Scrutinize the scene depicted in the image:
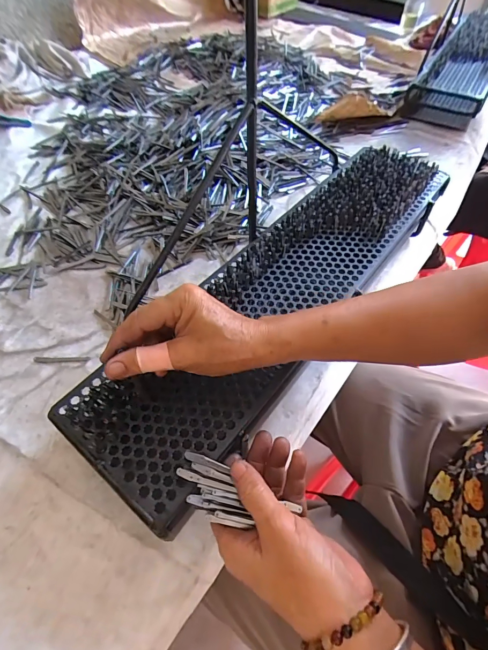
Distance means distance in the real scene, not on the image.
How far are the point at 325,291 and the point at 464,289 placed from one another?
137 millimetres

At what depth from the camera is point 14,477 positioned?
0.330 metres

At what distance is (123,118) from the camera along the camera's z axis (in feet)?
2.556

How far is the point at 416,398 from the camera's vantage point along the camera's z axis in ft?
1.365

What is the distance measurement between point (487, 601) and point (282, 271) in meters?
0.334

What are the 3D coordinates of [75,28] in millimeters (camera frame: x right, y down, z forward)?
(-470, -830, 958)

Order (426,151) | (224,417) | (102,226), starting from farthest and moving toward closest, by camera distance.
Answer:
(426,151) > (102,226) > (224,417)

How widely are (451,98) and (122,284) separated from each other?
80.1cm

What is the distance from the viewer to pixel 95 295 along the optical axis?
0.474m

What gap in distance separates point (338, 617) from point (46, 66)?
1171mm

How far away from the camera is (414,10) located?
1.178 m

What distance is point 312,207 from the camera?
44.9 cm

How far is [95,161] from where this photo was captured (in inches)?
25.21

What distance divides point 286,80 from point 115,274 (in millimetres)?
655

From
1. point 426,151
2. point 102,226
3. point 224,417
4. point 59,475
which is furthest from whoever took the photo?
point 426,151

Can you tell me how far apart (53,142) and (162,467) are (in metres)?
0.723

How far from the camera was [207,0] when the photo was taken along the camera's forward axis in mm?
1123

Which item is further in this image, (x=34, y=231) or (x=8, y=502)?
(x=34, y=231)

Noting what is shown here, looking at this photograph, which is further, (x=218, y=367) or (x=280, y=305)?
(x=280, y=305)

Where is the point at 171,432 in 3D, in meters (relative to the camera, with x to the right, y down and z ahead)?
(-0.062, 0.092, 0.291)

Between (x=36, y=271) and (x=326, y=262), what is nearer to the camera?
(x=326, y=262)

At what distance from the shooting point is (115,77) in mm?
873

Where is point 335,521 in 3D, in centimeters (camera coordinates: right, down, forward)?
(10.0, 21.5, 37.5)
